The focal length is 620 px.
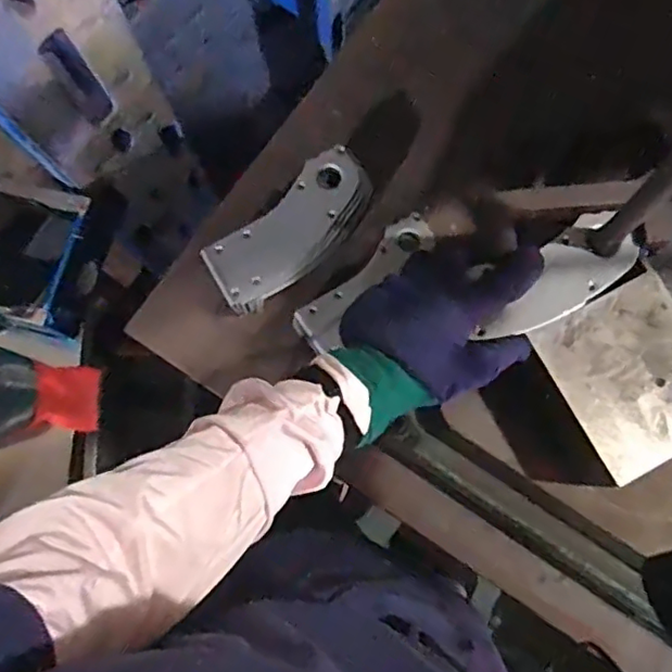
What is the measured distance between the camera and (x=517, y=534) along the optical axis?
53.6 centimetres

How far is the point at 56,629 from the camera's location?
275mm

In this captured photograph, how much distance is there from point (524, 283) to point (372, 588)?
244 millimetres

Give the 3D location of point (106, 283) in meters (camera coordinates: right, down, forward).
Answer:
(-0.267, -0.061, 0.749)

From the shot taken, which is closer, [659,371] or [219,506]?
[219,506]

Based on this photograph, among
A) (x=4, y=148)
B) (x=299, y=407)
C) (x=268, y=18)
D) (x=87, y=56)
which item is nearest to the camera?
(x=299, y=407)

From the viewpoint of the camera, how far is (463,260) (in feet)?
1.55

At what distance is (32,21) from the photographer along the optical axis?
51.9 cm

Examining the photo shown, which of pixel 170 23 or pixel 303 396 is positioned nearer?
pixel 303 396

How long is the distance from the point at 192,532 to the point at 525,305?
288 mm

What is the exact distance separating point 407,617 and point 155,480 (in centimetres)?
16.9

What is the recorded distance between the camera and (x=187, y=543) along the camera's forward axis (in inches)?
13.50

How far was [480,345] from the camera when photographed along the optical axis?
1.522 feet

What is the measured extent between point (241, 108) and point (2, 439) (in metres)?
0.61

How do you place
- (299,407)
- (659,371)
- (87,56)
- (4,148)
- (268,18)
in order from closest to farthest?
1. (299,407)
2. (659,371)
3. (87,56)
4. (4,148)
5. (268,18)

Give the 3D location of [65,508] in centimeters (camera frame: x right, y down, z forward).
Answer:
(-13.7, 8.9, 32.9)

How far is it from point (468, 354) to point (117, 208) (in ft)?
1.52

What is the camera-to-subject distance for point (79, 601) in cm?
28.9

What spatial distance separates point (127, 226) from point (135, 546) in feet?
1.66

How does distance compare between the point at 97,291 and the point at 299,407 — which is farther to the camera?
the point at 97,291

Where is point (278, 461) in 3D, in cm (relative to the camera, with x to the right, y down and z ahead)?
(-3.5, 7.9, 39.5)

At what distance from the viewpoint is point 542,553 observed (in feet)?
1.73

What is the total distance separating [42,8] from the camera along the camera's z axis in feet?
1.70
